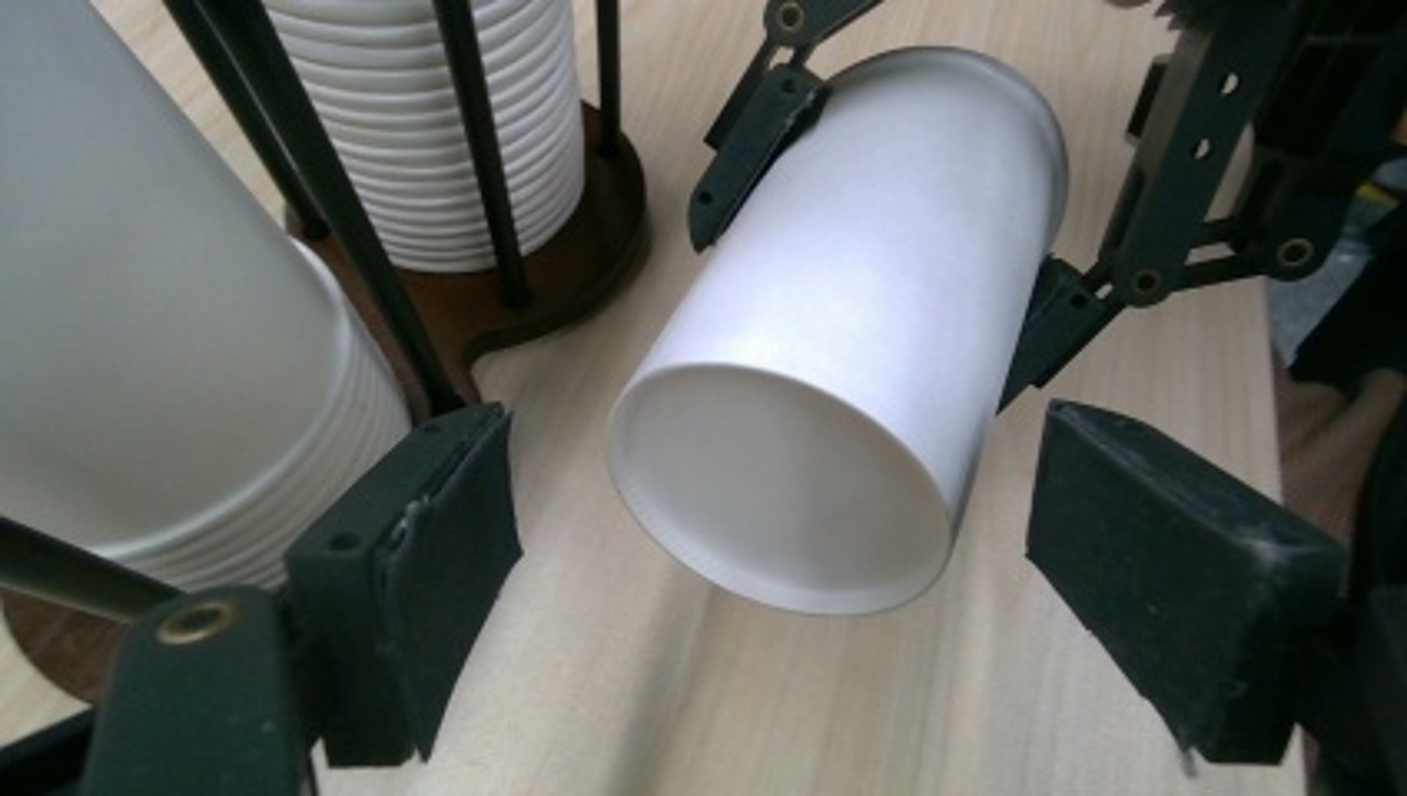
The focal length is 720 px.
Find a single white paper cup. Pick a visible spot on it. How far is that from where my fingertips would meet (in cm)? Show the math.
Where the fingertips would meet: pixel (765, 447), depth ≈ 11.4 cm
Single white paper cup: pixel (841, 339), depth ≈ 9.4 cm
Forward = object depth - fingertip depth = 9.4 - 11.4 = -2.0 cm
Right of the fingertips ≈ 0.8 cm
Down from the fingertips ≈ -1.5 cm
Straight-line distance = √(forward² + right² + down²) = √((-2.0)² + 0.8² + (-1.5)²) = 2.6 cm
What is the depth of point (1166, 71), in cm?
12.5
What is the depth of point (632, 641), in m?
0.170
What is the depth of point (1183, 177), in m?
0.122
